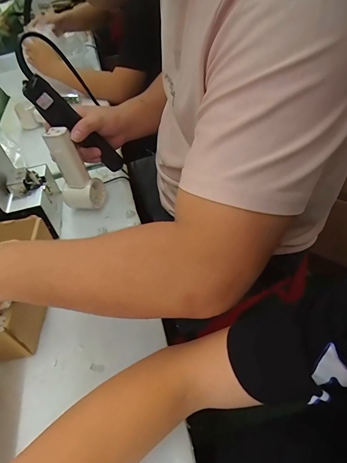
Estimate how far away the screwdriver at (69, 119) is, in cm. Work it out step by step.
Opposite edges: (25, 80), (116, 171)
Real size across the view: about 21.6 cm
Apparent size = sqrt((116 - 25)^2 + (171 - 80)^2) = 129 px
Focal length: about 300 px
Distance from the camera = focal length * real size / apparent size = 300 * 21.6 / 129 = 50.2 cm
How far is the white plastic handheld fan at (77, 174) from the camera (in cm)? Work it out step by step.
Opposite edges: (62, 127), (89, 209)
Real size across the view: about 14.9 cm
Apparent size = sqrt((89 - 62)^2 + (209 - 127)^2) = 86 px
Distance from the camera = focal length * real size / apparent size = 300 * 14.9 / 86 = 52.0 cm
